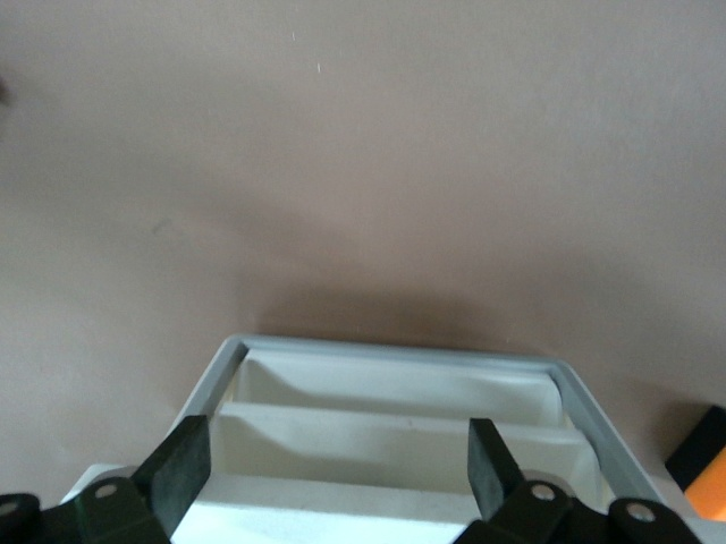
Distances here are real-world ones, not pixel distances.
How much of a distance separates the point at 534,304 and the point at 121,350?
1.197 feet

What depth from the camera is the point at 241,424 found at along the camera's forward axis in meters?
0.296

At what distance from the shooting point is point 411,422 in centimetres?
29.7

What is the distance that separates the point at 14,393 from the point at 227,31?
0.401 meters

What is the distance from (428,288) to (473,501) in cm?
16.8

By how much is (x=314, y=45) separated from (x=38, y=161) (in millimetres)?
234

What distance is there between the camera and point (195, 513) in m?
0.217

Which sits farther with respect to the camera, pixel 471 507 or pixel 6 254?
pixel 6 254

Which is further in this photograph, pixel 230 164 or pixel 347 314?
pixel 347 314

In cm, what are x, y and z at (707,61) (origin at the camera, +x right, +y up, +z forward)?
(21.9, 13.8, 28.1)

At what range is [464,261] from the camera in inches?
13.52

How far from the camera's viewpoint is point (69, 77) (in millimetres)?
313

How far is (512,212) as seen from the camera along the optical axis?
32.6 cm

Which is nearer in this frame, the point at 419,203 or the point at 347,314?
the point at 419,203

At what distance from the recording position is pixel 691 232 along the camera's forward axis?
0.322m

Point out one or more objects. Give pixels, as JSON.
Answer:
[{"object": "drawer", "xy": [397, 408]}]

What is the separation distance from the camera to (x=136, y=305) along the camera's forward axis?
0.380 metres

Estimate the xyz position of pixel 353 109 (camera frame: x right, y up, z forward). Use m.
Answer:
(-0.009, 0.117, 0.307)
